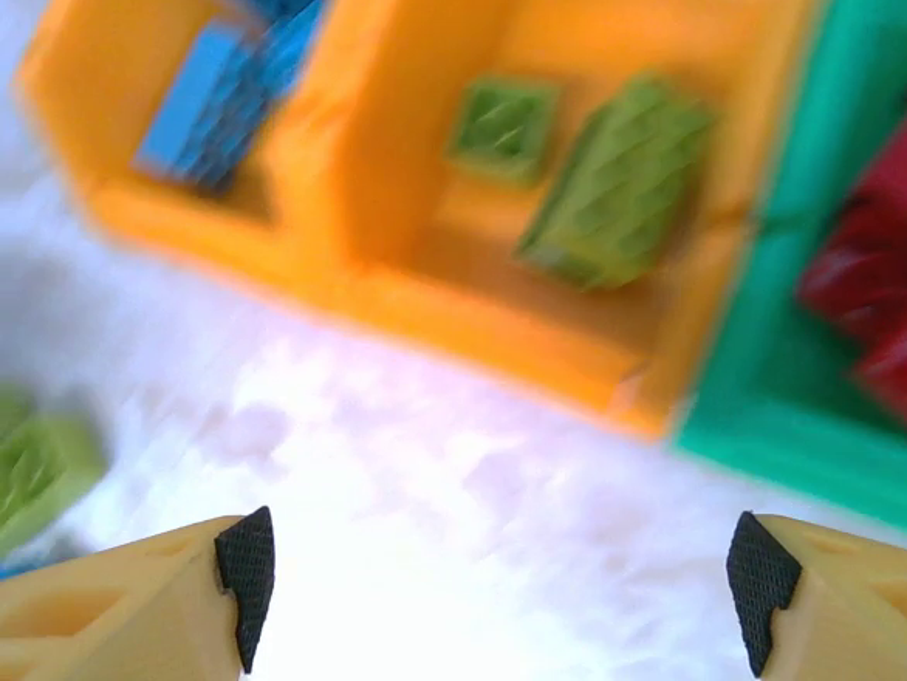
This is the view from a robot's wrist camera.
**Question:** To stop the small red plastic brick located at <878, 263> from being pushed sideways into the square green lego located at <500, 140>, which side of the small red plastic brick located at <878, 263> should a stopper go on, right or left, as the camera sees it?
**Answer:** left

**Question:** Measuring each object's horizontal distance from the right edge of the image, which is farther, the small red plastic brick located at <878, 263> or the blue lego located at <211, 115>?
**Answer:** the blue lego

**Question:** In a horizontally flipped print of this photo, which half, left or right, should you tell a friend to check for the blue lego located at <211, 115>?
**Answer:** right

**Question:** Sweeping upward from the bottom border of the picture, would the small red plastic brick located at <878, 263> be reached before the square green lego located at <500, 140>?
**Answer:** yes

